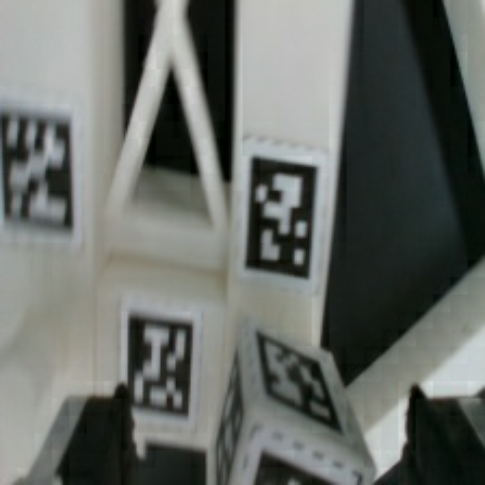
(1) Would the square tag seen at (284, 193) make it through a 0.01 m-wide passage? (yes/no)
Solution: no
(2) What's the distance from my viewpoint to the square tag seen at (284, 193) (meters)? Round it.
Solution: It's roughly 0.10 m from the lens.
